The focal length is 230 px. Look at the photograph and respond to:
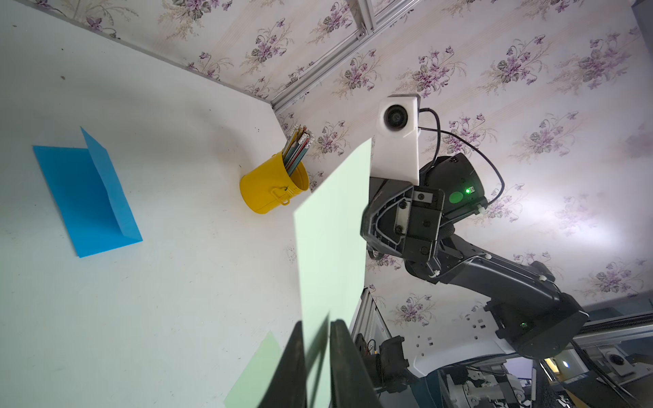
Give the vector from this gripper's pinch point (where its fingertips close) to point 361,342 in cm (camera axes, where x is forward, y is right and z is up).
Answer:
(55.8, 11.1, -32.9)

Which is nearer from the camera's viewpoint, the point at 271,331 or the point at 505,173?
the point at 271,331

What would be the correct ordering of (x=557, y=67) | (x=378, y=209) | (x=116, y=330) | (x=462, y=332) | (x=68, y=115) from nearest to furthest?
(x=378, y=209) < (x=116, y=330) < (x=68, y=115) < (x=462, y=332) < (x=557, y=67)

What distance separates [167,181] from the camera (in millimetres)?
344

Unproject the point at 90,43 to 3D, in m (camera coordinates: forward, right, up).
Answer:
(0.329, -0.335, 0.214)

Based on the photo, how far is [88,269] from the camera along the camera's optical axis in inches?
9.08

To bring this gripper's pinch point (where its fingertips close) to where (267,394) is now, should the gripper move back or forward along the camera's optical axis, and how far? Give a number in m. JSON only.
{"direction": "back", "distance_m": 0.036}

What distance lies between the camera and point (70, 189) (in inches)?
9.61

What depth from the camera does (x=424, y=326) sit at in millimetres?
854

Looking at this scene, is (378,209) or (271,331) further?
(271,331)

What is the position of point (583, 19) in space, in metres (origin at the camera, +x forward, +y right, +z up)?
(0.600, 0.686, 0.449)

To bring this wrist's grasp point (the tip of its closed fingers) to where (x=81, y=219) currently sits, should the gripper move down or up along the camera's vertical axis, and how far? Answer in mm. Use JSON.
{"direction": "up", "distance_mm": 32}

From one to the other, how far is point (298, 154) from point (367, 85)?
491mm

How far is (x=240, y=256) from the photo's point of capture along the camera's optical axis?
1.335ft

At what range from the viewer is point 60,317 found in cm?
20.3

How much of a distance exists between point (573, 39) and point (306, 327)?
3.198 ft

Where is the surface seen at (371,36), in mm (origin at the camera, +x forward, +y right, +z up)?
(736, 156, 498)

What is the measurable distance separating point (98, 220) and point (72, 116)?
0.414 feet

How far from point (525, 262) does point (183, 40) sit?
1100 mm

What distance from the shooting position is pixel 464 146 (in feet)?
2.392

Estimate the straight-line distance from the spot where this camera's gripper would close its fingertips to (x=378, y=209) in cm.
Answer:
11.0

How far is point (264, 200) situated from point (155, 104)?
9.26 inches

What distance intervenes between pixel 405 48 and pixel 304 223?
84.7 cm

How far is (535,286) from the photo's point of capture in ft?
1.118

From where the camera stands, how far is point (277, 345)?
15.67 inches

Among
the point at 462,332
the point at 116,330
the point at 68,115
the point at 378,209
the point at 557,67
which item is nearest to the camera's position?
the point at 378,209

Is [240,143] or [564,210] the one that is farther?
[564,210]
